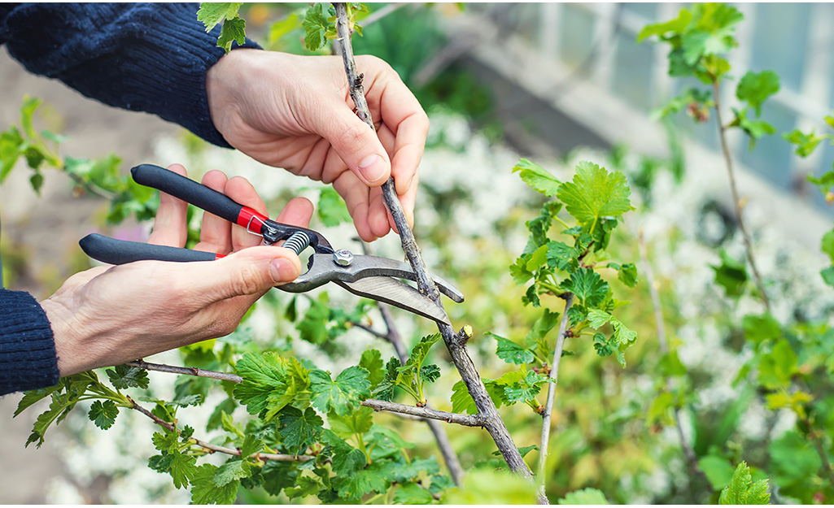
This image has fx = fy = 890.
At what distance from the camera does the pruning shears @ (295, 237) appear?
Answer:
526 millimetres.
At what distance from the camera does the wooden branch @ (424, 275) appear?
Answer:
475 millimetres.
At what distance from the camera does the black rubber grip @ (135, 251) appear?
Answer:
494 millimetres.
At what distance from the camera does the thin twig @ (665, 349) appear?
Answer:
684 millimetres.
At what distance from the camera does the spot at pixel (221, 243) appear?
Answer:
579 millimetres.
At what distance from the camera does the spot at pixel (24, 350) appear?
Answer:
452 millimetres.
